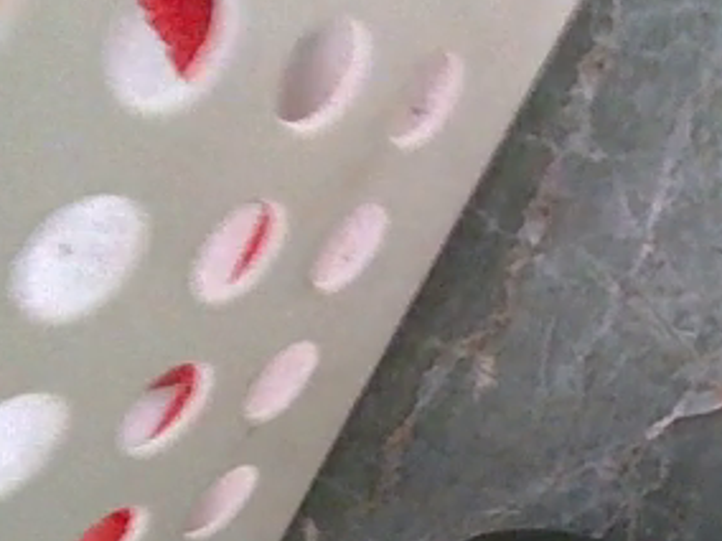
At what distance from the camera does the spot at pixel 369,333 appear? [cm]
11.0 cm
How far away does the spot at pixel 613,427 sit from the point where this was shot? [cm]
10.0 cm
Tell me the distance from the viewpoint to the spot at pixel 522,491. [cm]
10.6 cm
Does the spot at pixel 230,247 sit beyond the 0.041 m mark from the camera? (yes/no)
Yes
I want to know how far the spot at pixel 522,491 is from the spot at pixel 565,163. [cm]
3.6 cm
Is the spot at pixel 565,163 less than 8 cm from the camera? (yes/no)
No
